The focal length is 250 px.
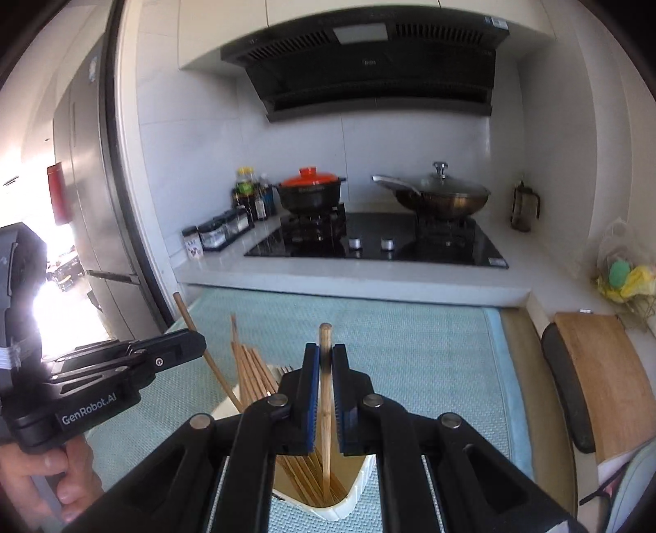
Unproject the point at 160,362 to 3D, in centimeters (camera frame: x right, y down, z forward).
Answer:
(-10.4, 5.0, 13.1)

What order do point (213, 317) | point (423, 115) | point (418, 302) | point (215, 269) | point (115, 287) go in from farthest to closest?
point (115, 287)
point (423, 115)
point (215, 269)
point (213, 317)
point (418, 302)

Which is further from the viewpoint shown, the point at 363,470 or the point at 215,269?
the point at 215,269

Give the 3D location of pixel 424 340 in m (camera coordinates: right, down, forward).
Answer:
(0.188, 0.107, 0.438)

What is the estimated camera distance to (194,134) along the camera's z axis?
71.8 centimetres

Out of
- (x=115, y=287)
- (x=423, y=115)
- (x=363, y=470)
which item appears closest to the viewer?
(x=363, y=470)

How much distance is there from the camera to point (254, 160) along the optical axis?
103.6 cm

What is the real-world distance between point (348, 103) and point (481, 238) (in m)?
0.66

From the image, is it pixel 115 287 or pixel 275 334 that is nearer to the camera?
pixel 275 334

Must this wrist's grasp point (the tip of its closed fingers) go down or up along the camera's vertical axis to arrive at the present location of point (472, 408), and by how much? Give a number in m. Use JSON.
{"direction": "down", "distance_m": 0.152}

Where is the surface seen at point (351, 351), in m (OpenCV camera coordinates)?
(0.050, 0.123, 0.445)

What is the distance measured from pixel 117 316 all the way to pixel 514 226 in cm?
195.8

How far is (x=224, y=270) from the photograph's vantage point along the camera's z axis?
0.67m

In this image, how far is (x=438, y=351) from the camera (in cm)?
41.2

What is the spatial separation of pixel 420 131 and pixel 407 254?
564 mm

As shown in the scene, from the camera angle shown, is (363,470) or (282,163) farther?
(282,163)

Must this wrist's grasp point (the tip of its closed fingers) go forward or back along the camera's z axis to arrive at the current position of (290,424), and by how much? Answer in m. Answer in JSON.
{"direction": "back", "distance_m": 0.060}

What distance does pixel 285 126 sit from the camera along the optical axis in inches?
36.45

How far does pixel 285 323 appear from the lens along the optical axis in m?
0.53

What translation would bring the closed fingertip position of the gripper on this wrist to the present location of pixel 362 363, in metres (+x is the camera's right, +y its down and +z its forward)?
(0.065, 0.101, 0.289)

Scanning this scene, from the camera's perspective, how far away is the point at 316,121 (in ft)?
2.90

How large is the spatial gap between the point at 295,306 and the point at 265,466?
20.90 inches

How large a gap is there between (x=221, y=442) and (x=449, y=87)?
996 millimetres

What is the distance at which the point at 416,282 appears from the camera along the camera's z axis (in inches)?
20.15

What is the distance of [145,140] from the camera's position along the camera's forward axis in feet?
1.72

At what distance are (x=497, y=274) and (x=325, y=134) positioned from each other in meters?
0.83

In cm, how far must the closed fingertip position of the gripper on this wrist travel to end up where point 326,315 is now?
41.0
